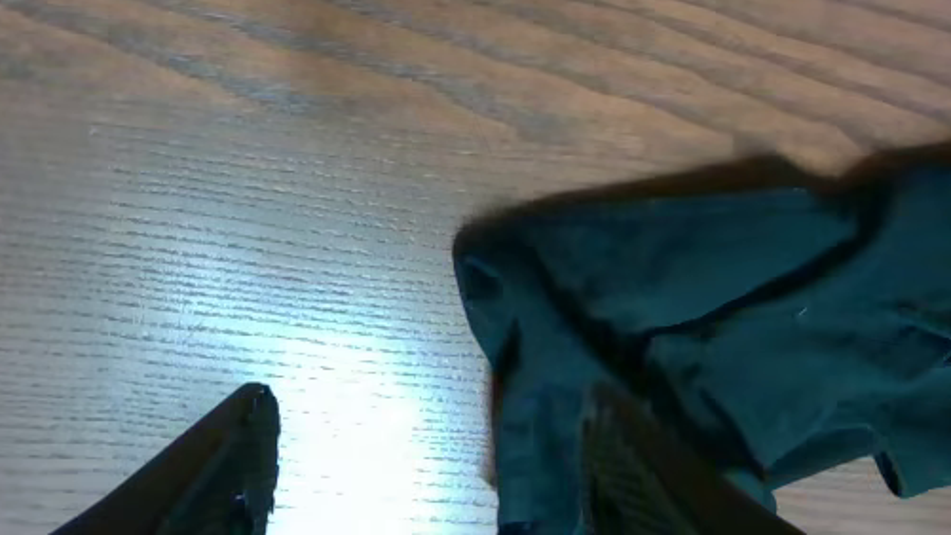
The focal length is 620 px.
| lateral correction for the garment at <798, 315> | right |
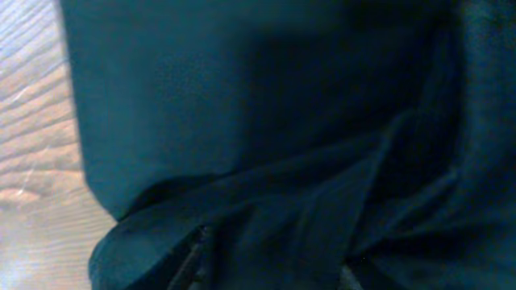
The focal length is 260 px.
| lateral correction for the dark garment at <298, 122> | right |
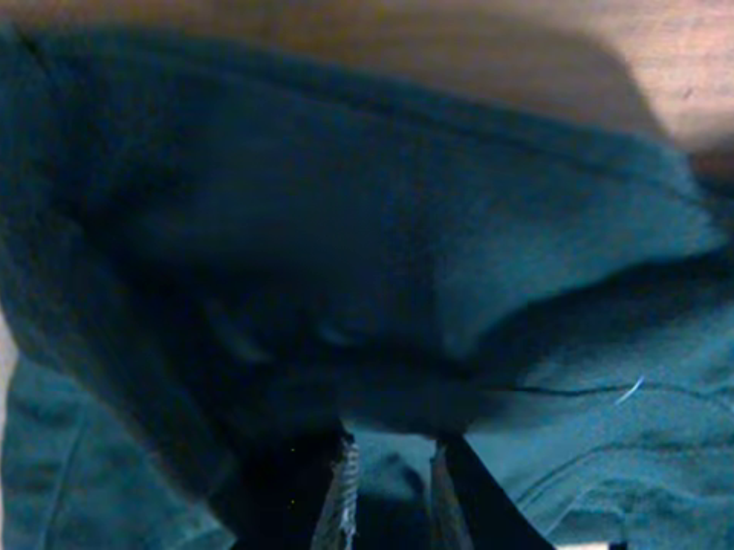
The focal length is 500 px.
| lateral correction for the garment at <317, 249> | left |
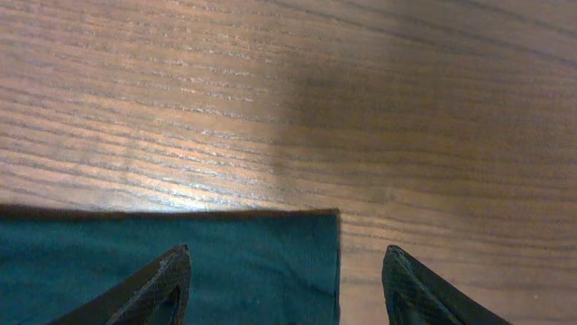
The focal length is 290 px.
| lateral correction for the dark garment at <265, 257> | left |
